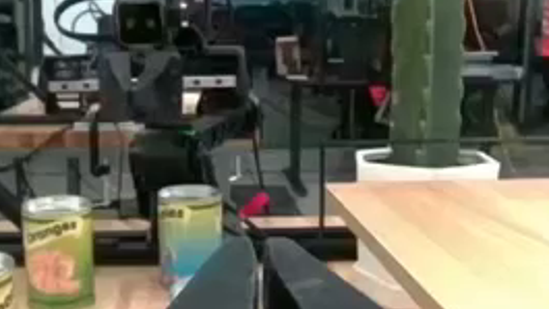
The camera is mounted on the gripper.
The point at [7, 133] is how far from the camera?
70.2 in.
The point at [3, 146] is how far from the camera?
70.4 in.
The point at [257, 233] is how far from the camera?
32.3 in.
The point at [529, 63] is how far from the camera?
195.3 in.
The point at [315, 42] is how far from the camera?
184.0 in.
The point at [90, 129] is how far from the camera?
69.1 in.
